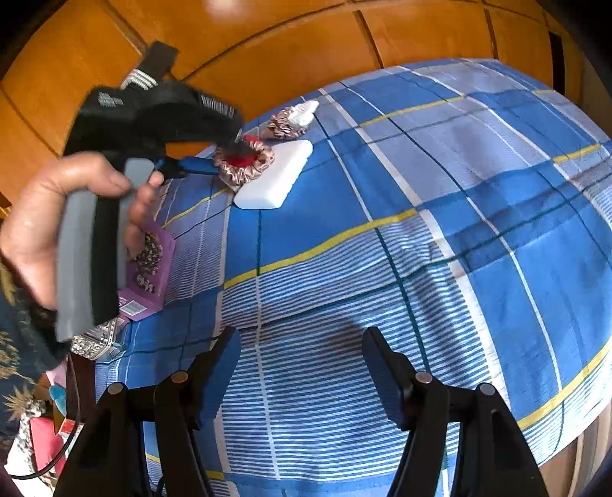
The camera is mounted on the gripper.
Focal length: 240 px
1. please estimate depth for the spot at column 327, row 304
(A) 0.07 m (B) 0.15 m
(B)
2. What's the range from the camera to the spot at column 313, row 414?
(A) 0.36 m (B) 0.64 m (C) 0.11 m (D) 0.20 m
(C)
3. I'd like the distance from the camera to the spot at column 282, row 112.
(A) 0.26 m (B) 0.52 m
(A)
